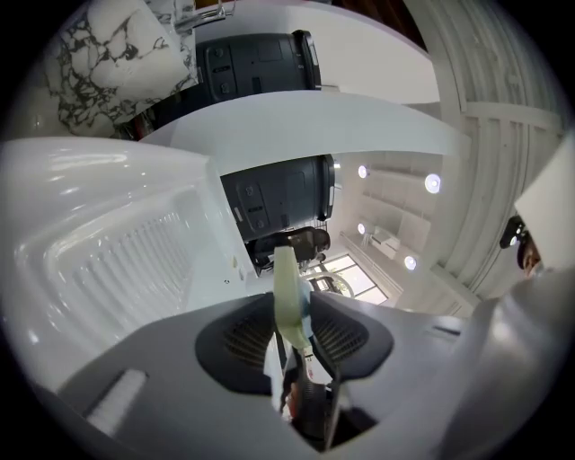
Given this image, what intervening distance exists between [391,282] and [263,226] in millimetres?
5974

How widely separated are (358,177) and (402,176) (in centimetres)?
194.0

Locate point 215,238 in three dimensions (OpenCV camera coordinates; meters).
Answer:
(-0.184, 0.021, 0.310)

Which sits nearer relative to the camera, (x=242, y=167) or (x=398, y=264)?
(x=242, y=167)

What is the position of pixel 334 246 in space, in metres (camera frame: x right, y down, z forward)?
(2.421, 0.900, 7.071)

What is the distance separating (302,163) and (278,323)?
0.723 metres

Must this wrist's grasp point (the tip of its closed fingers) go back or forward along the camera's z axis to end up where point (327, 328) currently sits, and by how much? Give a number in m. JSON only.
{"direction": "back", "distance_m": 0.020}

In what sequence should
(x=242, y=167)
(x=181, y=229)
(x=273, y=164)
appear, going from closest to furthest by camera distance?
(x=181, y=229) → (x=242, y=167) → (x=273, y=164)

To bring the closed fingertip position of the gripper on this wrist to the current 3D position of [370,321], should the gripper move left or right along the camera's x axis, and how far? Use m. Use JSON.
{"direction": "right", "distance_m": 0.038}

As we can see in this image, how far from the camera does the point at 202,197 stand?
0.283m

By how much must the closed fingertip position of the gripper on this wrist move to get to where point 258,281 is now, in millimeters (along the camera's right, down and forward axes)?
(-117, 126, 336)

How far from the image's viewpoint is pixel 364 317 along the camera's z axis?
66 mm

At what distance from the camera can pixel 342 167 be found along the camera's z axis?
200.35 inches

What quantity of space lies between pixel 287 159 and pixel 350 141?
23.0 centimetres

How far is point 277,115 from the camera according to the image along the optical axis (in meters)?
0.317

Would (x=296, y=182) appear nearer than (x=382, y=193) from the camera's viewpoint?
Yes

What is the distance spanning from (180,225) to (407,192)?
19.190ft

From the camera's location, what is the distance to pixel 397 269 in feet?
15.358

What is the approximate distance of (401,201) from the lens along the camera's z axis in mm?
4220

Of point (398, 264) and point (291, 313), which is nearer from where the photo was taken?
point (291, 313)

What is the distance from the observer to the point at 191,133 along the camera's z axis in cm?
28.4

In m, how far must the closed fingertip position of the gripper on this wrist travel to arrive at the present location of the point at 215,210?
0.315

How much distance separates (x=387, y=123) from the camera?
14.81 inches

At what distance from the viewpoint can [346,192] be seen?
18.774 feet

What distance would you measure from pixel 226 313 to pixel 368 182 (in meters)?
6.734

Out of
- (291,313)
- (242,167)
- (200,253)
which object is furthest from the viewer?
(242,167)

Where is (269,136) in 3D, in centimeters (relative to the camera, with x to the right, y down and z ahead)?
(-5.9, -26.9, 34.1)
